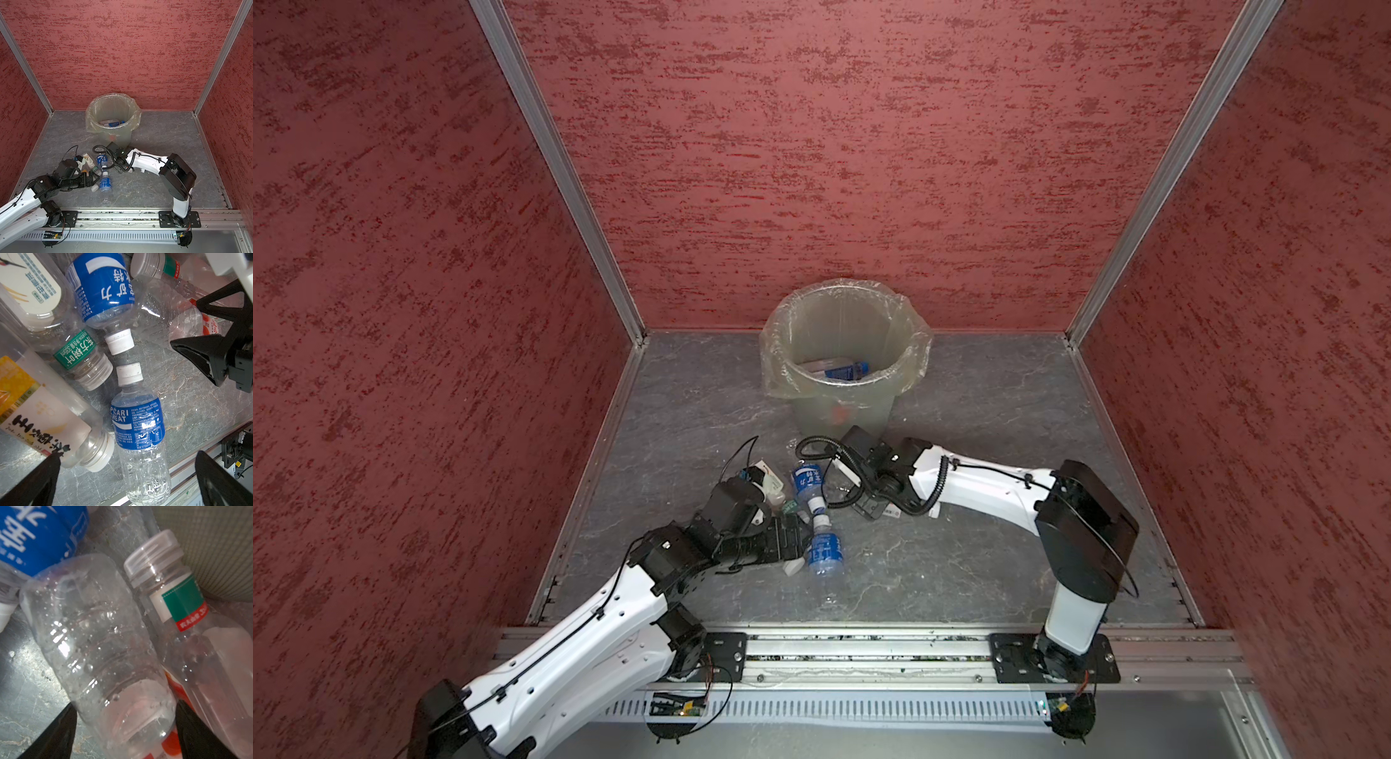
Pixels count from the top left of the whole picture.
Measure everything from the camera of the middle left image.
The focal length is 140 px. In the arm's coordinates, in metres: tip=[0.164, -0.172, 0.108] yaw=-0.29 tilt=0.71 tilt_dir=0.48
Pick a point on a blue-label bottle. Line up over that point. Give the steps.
Blue-label bottle: at (137, 426)
Going straight down, the gripper lands at: (98, 436)
Gap right in the image ≈ 0.042 m
Gap up in the image ≈ 0.003 m
Image right, in the arm's axes = (cos(yaw), sin(yaw)) = (cos(-0.29), sin(-0.29)) = (0.958, -0.286)
Image up, in the arm's axes = (-sin(yaw), cos(yaw)) = (0.286, 0.958)
Move = gap right × image right + gap up × image up = 0.042 × (0.958, -0.286) + 0.003 × (0.286, 0.958) = (0.041, -0.009) m
Target = tip + move = (0.164, -0.172) + (0.041, -0.009) = (0.205, -0.181) m
Length of the move = √(0.041² + (-0.009)²) = 0.042 m
Lined up before the move (within 0.02 m)? 0.042 ≥ 0.02, so no
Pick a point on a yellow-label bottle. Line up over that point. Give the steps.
Yellow-label bottle: at (20, 397)
Going straight down, the gripper lands at: (98, 436)
Gap right in the image ≈ -0.060 m
Gap up in the image ≈ 0.039 m
Image right, in the arm's axes = (cos(yaw), sin(yaw)) = (cos(-0.29), sin(-0.29)) = (0.958, -0.286)
Image up, in the arm's axes = (-sin(yaw), cos(yaw)) = (0.286, 0.958)
Move = gap right × image right + gap up × image up = -0.060 × (0.958, -0.286) + 0.039 × (0.286, 0.958) = (-0.046, 0.055) m
Target = tip + move = (0.164, -0.172) + (-0.046, 0.055) = (0.118, -0.117) m
Length of the move = √((-0.046)² + 0.055²) = 0.072 m
Lined up before the move (within 0.02 m)? 0.072 ≥ 0.02, so no
